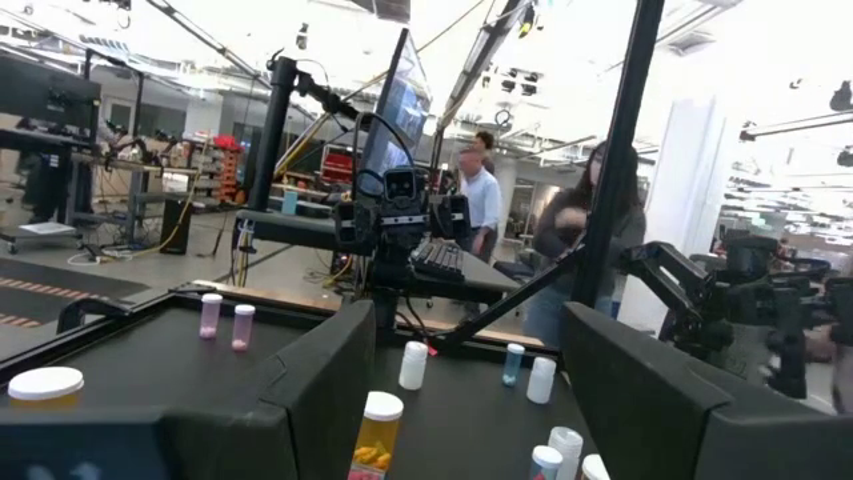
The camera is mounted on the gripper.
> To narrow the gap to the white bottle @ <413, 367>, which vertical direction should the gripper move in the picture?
Down.
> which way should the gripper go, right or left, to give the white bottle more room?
Right.
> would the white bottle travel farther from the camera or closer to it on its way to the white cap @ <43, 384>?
Closer.
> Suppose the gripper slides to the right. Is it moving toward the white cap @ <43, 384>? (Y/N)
N.
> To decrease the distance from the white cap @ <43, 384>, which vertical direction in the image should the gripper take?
Down.
